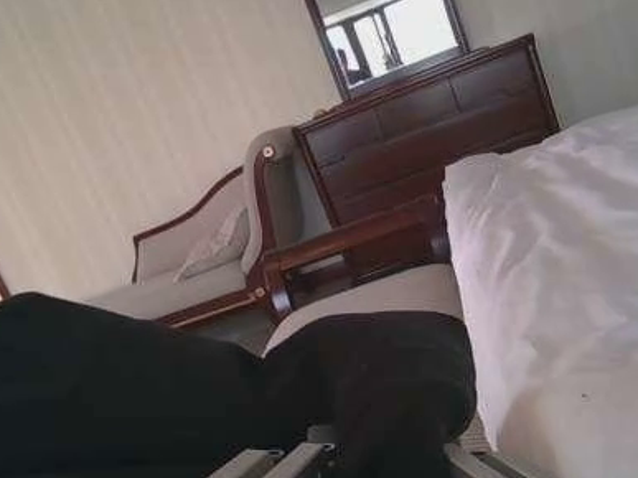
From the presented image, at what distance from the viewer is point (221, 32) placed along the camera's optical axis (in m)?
3.53

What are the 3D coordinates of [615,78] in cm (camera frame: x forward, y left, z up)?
(332.6, -151.9, 82.0)

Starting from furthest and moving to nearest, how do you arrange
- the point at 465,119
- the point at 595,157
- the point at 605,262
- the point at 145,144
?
1. the point at 145,144
2. the point at 465,119
3. the point at 595,157
4. the point at 605,262

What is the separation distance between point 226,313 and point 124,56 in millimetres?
1576

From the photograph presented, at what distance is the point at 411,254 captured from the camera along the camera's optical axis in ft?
10.33

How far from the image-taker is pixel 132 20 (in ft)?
11.73

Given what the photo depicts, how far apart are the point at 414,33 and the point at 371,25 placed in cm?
22.3

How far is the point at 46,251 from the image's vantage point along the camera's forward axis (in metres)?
3.91

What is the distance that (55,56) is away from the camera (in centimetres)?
366.6

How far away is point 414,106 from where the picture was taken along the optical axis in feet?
9.88

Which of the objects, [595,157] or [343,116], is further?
[343,116]

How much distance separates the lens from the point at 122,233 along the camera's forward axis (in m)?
3.84

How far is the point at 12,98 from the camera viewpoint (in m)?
3.74

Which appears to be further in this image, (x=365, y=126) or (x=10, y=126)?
(x=10, y=126)

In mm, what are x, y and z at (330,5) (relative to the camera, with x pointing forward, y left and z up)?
(3393, -62, 1184)

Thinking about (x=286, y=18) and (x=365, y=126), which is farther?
(x=286, y=18)

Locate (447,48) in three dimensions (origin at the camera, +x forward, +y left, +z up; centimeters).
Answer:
(336.0, -65.8, 96.6)

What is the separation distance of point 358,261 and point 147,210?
1365 millimetres

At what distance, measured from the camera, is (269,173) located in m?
2.96

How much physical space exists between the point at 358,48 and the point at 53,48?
1.67 m

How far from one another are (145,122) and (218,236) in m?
0.98

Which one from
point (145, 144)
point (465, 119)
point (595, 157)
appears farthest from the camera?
point (145, 144)

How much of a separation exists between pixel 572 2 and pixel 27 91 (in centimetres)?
295.5
